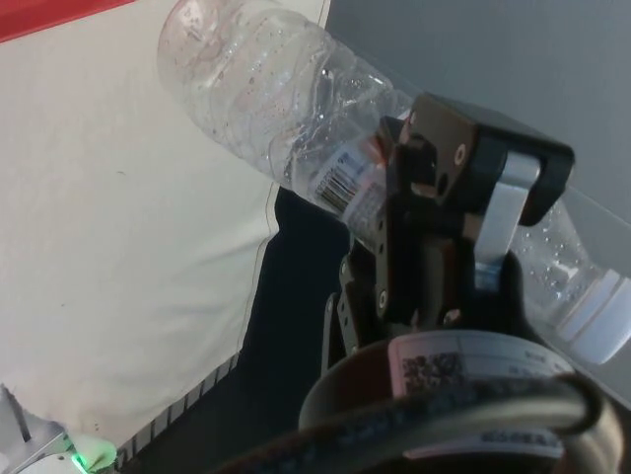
Given pixel (197, 189) and pixel (280, 280), return the one farther from the camera.
Pixel (280, 280).
Depth reading at pixel (170, 367)? Roughly is fine.
96 cm.
In this picture, how far from the camera is pixel (488, 73)? Roughly is fine.
118 cm.
Is the separation between pixel (234, 282) and the camera under 140 cm? True or false?
True.
which one closer to camera, pixel (130, 81) or pixel (260, 404)?
Pixel (130, 81).
